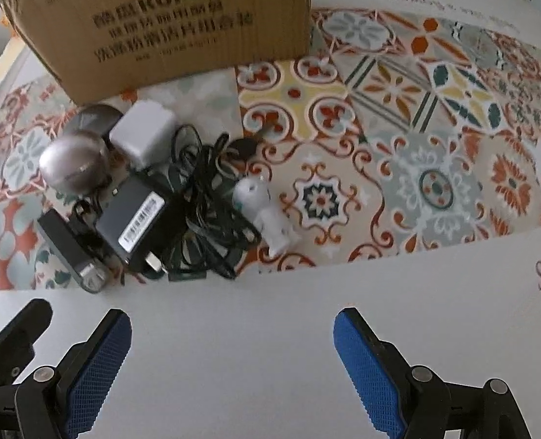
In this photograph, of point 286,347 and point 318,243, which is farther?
point 318,243

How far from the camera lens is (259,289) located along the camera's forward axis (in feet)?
0.578

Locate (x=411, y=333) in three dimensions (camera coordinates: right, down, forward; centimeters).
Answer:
(9.0, 6.8, 16.3)

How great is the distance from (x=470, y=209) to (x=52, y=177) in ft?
1.014

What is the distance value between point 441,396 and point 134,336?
172 mm

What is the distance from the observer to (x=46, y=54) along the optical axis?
0.538 ft

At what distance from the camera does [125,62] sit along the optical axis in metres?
0.207

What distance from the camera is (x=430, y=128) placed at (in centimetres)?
21.5

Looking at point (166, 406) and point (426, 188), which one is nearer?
point (166, 406)

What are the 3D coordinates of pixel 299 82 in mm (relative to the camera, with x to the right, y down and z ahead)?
(27, -115, 235)

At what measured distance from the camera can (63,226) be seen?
166 mm

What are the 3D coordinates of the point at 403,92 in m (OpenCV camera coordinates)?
(0.119, -0.111, 0.230)

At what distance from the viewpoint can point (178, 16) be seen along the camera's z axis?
0.179 meters

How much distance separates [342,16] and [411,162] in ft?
0.655

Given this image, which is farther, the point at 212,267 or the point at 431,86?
the point at 431,86

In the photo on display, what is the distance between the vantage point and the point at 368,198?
195 mm

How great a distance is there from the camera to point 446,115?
0.725 feet

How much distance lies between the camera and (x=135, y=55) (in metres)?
0.204

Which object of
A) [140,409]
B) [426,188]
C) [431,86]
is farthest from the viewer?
[431,86]

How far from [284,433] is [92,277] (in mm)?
152

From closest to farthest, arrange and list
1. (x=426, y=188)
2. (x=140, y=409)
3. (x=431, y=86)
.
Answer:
(x=140, y=409)
(x=426, y=188)
(x=431, y=86)

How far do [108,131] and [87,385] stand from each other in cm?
19.4

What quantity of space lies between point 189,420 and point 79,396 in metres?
0.116
